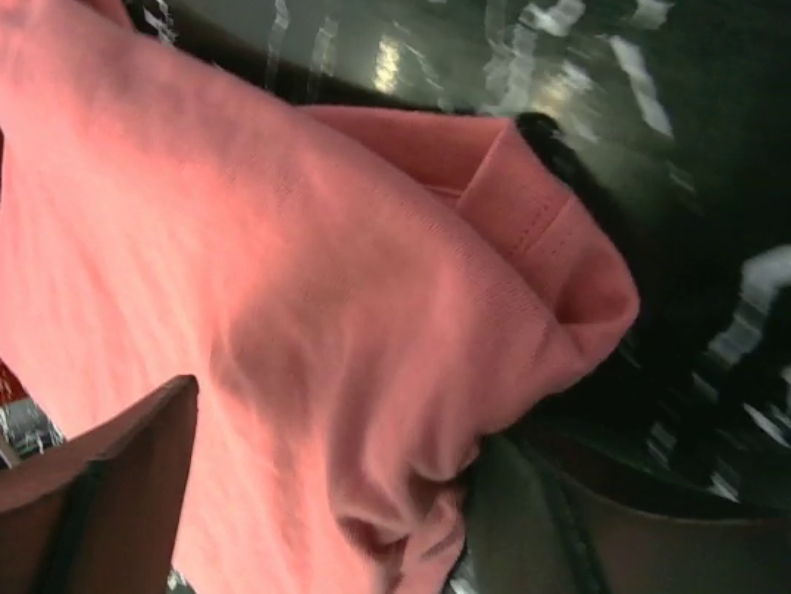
> Does the pink cloth at (243, 240) lie on the left-hand or right-hand side of the gripper?
Left.
> What's the approach-axis offset to the pink cloth at (243, 240) from the fingertips?
About 17 mm.
